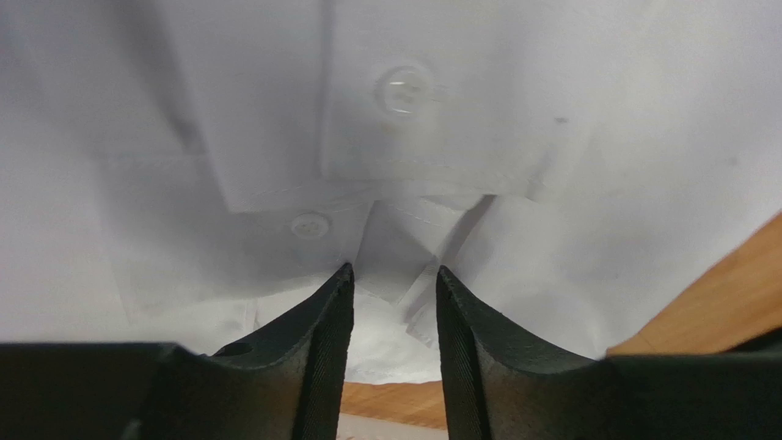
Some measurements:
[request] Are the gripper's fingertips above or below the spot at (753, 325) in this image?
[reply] In the image, the gripper's fingertips are above the spot at (753, 325).
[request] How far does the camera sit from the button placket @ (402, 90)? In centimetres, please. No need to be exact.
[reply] 11 cm from the camera.
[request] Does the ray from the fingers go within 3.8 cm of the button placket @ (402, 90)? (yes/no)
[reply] No
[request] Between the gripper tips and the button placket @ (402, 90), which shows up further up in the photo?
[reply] In the photo, the button placket @ (402, 90) appears further up.
